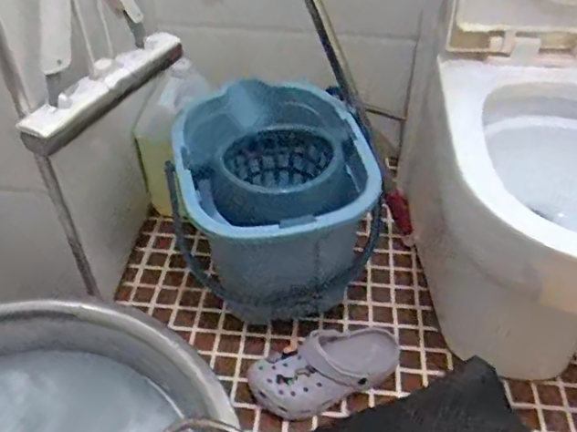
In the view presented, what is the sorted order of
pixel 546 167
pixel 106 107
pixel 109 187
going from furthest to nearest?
pixel 109 187 > pixel 546 167 > pixel 106 107

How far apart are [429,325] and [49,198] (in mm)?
667

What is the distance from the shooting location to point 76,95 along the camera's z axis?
691 millimetres

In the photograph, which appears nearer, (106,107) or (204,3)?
(106,107)

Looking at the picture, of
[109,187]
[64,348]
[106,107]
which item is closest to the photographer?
[106,107]

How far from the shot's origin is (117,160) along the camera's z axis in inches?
41.28

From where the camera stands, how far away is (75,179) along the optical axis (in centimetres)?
102.3

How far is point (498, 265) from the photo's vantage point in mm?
662

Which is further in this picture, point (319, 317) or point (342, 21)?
point (342, 21)

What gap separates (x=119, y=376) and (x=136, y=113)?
46.8cm

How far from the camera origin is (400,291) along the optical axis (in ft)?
3.402

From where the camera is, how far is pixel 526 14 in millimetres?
823

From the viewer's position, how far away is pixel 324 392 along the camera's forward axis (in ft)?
2.740

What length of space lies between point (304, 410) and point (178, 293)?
0.328 metres

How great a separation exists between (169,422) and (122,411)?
2.81 inches

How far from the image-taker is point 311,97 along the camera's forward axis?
971 mm

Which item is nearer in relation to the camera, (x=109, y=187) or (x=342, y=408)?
(x=342, y=408)

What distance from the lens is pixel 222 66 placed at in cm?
122.8

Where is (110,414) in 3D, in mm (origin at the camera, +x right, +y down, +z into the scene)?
(-249, 277, 779)

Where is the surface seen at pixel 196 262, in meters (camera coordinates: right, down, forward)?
(-0.172, 0.088, 1.046)

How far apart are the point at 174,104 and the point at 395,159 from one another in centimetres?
53.8

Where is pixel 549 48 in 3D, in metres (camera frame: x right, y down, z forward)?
(0.405, -0.260, 0.867)

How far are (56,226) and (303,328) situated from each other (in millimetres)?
443
